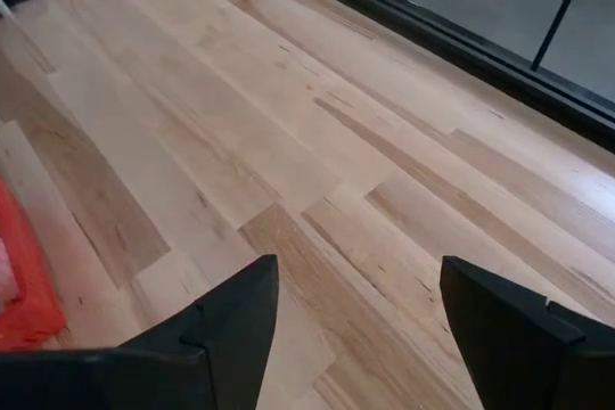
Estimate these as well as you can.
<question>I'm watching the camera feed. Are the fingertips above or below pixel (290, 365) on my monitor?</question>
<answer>Above</answer>
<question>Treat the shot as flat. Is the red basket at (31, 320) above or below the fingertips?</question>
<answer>Below</answer>
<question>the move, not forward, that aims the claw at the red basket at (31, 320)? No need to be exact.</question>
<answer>Left by 7 in, down by 3 in</answer>
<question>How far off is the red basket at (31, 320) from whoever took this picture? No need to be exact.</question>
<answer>About 8 in</answer>
